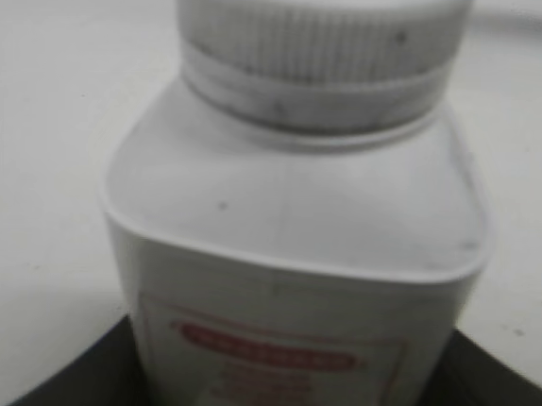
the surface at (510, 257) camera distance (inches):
8
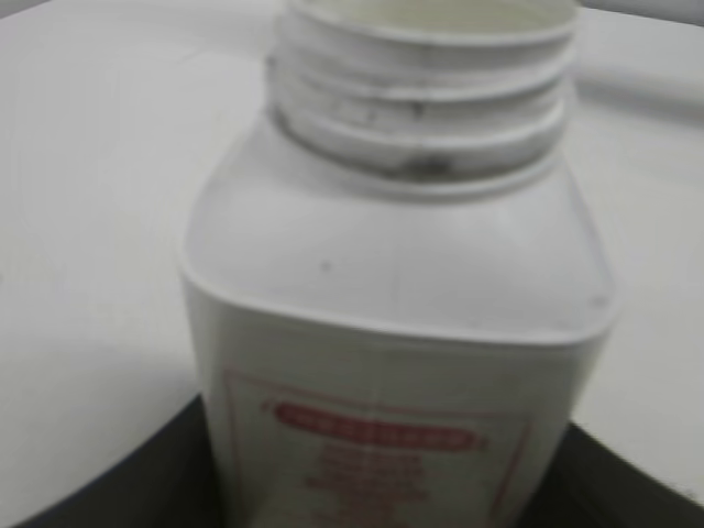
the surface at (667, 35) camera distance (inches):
21
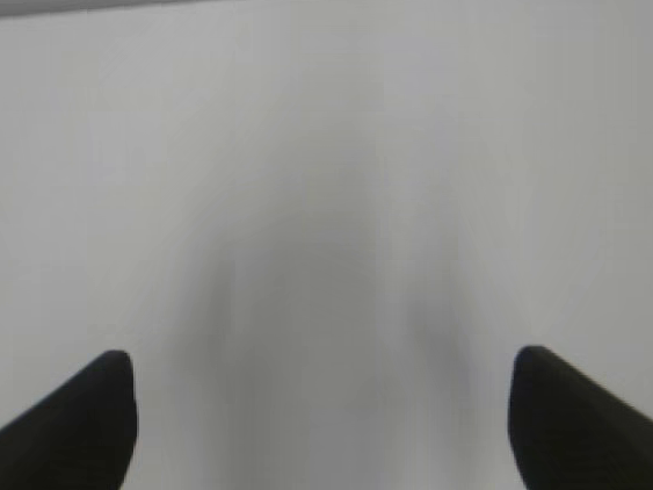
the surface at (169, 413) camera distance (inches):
11
